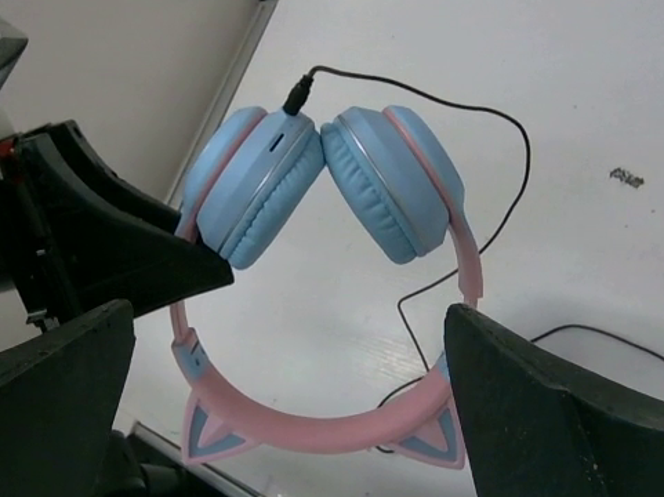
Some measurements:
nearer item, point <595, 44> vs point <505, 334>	point <505, 334>
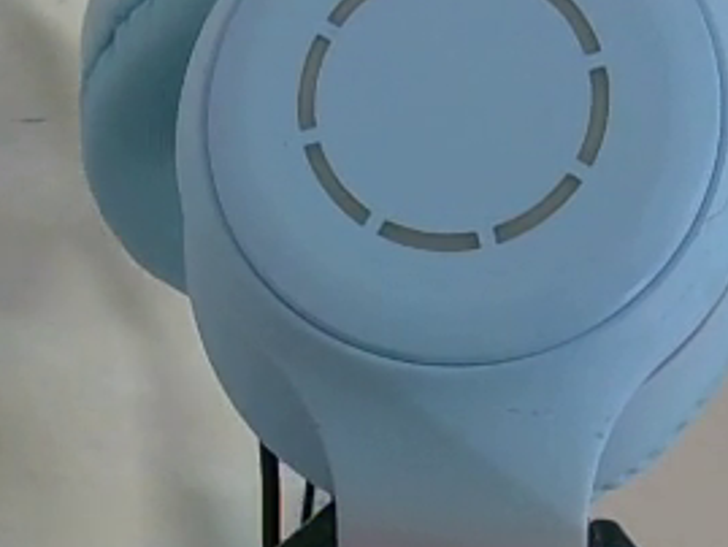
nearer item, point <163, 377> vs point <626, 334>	point <626, 334>
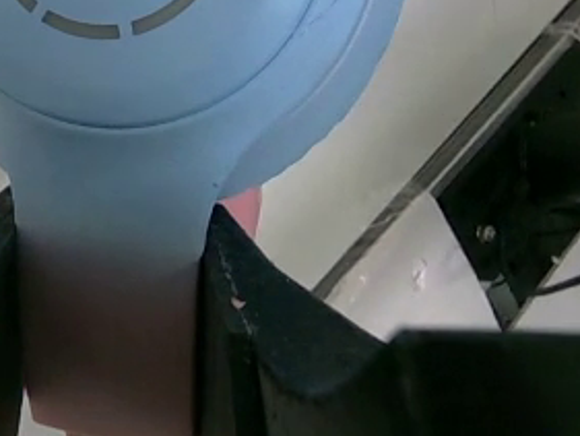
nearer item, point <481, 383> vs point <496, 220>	point <481, 383>
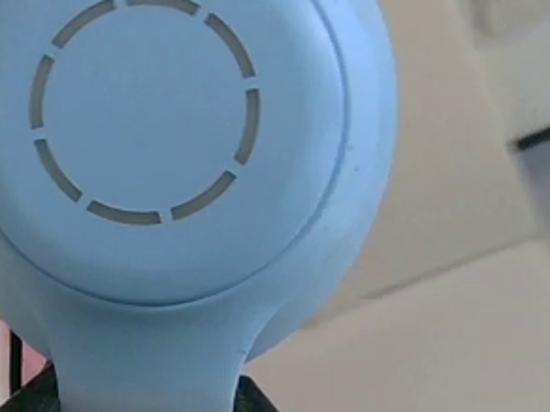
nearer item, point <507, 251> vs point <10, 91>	point <10, 91>
